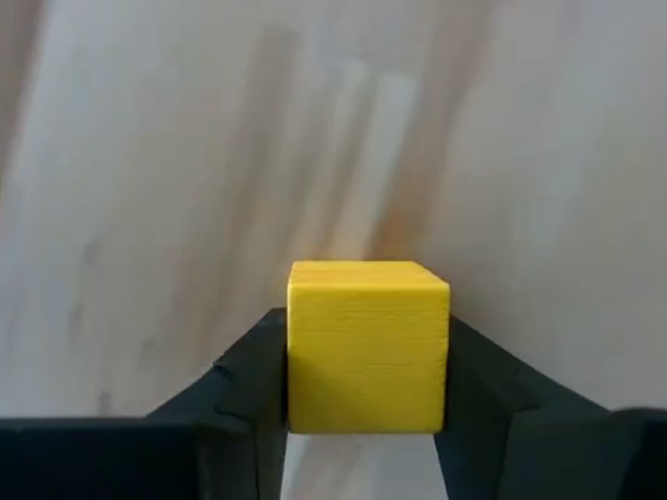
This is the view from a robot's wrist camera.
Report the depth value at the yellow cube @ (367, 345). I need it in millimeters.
82 mm
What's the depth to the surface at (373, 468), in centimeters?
12.0 cm
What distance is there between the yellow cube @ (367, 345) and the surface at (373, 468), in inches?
2.2 in
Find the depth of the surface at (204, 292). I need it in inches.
4.4 in
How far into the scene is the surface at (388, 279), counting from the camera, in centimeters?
8.7 cm
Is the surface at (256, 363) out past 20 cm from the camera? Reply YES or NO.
NO
